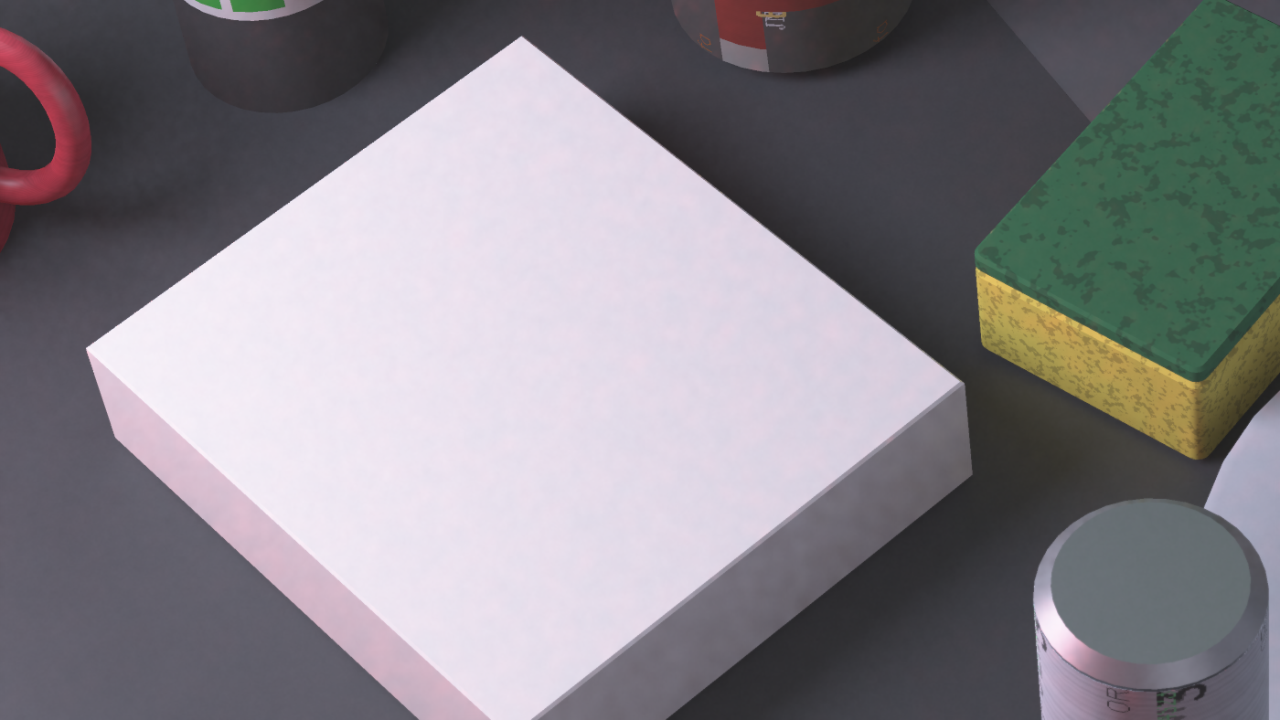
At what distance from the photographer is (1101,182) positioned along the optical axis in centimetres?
121.3

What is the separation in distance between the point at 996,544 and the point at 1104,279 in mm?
76

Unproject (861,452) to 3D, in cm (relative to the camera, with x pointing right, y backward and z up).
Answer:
(5.7, -116.4, -2.4)

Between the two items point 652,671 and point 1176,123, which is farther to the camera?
point 1176,123

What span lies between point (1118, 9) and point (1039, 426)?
0.504 feet

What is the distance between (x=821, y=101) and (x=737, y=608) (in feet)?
0.642

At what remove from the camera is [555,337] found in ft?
3.933

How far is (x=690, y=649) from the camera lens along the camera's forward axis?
1.156 meters

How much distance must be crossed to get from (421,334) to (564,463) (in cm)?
6.1

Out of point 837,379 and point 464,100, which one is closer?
point 837,379

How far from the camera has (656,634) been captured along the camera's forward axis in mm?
1140

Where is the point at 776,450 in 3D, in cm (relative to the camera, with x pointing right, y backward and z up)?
(3.5, -116.7, -2.3)

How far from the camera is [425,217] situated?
1230 millimetres

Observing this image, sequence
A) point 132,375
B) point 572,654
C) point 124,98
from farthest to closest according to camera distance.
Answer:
point 124,98, point 132,375, point 572,654

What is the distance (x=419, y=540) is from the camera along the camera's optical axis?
116.2cm

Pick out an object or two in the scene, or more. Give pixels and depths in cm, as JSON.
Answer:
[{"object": "box", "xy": [533, 409], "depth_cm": 118.4}]

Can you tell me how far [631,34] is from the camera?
4.333ft

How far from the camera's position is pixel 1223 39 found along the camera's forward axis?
4.067 ft
